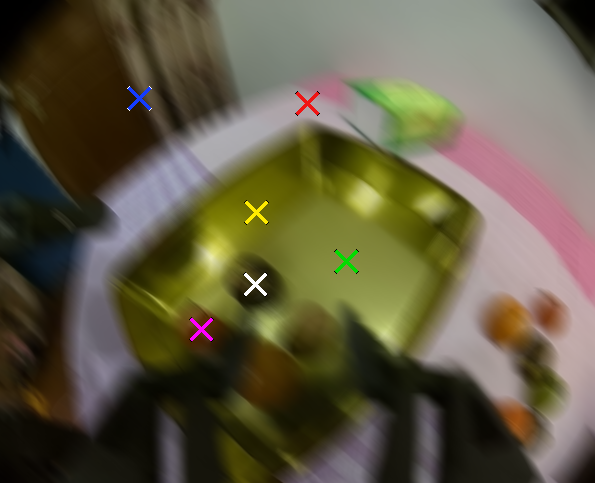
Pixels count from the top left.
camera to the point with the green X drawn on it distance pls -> The distance between the lens and the point with the green X drawn on it is 17.5 cm.
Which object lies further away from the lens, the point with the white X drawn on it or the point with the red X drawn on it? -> Given the point with the white X drawn on it and the point with the red X drawn on it, the farther one from the lens is the point with the red X drawn on it.
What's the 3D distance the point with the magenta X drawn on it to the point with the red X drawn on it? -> distance from the point with the magenta X drawn on it to the point with the red X drawn on it is roughly 38.3 cm
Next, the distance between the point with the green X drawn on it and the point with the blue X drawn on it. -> The point with the blue X drawn on it lies at a distance from the point with the green X drawn on it of about 106.9 cm.
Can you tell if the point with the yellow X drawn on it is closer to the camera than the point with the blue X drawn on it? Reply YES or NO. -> YES
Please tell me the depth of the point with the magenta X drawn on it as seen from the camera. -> The point with the magenta X drawn on it is at a depth of 13.2 cm.
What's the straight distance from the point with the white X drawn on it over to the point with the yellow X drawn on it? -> The estimated distance from the point with the yellow X drawn on it to the point with the white X drawn on it is 8.4 cm.
